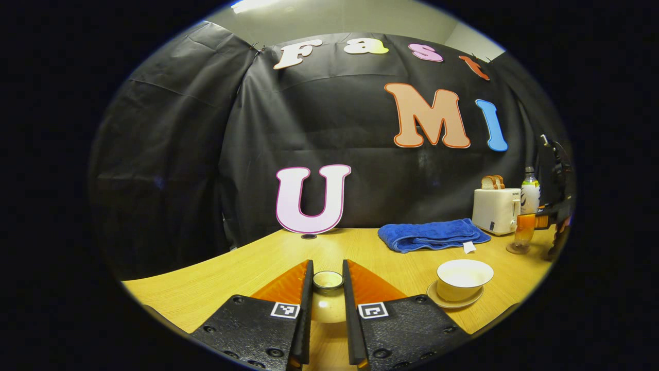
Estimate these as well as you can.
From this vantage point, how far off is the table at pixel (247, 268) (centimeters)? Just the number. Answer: 26.7
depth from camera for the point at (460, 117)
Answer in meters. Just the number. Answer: 0.492
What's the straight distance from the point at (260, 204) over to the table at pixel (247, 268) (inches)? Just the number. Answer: 16.1
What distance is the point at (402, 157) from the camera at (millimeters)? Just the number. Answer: 576
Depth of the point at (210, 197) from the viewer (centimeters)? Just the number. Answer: 56.1
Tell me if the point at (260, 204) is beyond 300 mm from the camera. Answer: yes
